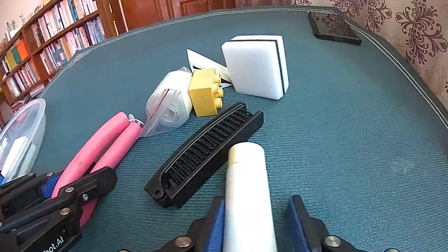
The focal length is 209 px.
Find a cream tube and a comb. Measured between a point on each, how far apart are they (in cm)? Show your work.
Cream tube: at (249, 224), depth ≈ 10.1 cm
Comb: at (205, 156), depth ≈ 13.9 cm
Difference in the image plane ≈ 4.5 cm
Depth difference = 13.9 - 10.1 = 3.8 cm
Straight-line distance = sqrt(difference in the image plane^2 + depth difference^2) = sqrt(4.5^2 + 3.8^2) = 5.9 cm
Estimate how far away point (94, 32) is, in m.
0.86
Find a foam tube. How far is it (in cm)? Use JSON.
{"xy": [99, 149], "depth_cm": 13.3}
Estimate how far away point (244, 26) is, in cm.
33.0
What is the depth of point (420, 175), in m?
0.13
